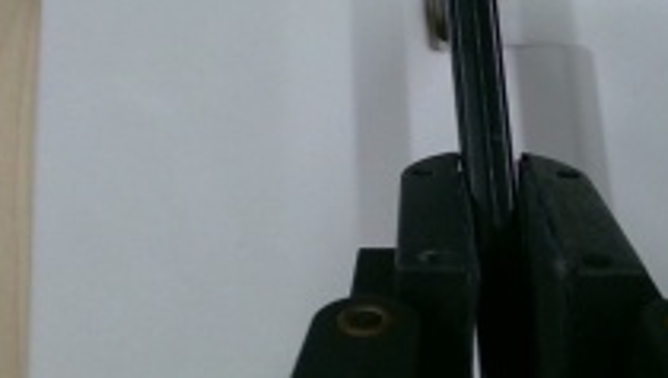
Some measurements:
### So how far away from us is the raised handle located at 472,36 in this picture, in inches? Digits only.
3.7

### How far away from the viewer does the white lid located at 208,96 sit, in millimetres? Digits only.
137

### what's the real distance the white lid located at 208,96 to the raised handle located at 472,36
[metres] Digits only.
0.061

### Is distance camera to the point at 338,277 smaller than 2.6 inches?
No

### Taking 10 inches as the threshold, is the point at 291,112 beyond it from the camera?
No

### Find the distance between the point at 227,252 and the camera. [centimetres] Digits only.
13.0

